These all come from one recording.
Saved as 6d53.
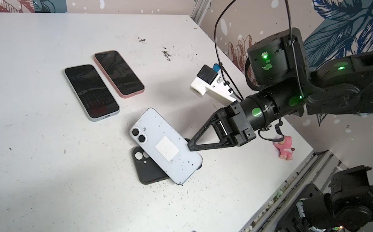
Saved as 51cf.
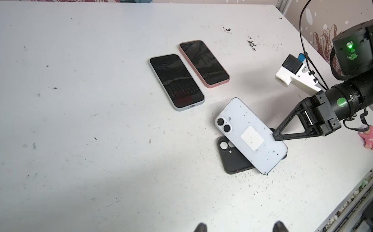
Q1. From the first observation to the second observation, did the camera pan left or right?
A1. Left.

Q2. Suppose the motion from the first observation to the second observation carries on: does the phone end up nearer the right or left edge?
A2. Right.

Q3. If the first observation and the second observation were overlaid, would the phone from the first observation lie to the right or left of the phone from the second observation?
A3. Left.

